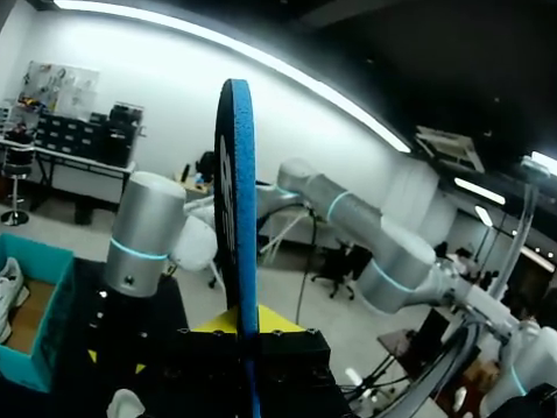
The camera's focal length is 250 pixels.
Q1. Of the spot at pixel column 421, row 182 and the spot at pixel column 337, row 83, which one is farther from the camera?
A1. the spot at pixel column 421, row 182

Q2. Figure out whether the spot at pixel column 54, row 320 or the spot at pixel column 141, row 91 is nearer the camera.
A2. the spot at pixel column 54, row 320

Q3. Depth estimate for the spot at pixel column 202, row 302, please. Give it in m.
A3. about 1.96 m

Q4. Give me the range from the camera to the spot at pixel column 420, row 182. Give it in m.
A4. about 4.39 m

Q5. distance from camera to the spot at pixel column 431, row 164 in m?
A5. about 4.33 m

